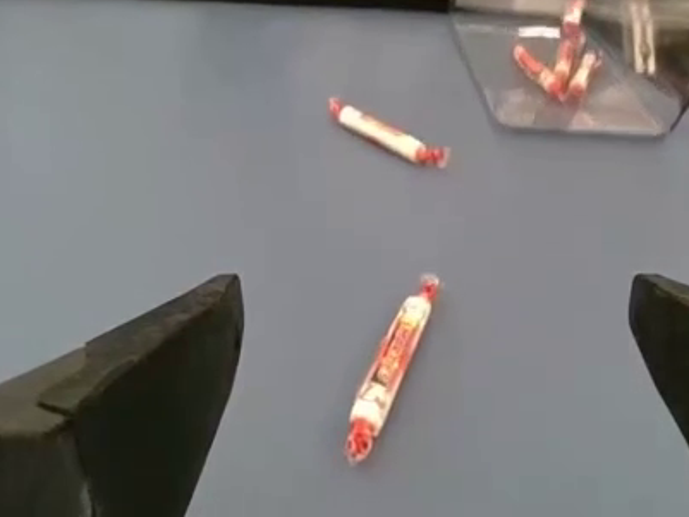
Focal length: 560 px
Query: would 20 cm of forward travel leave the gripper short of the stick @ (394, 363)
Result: nope
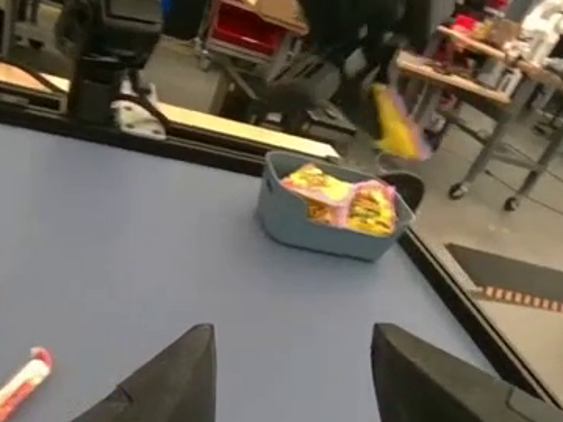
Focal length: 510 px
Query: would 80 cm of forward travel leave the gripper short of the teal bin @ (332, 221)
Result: nope
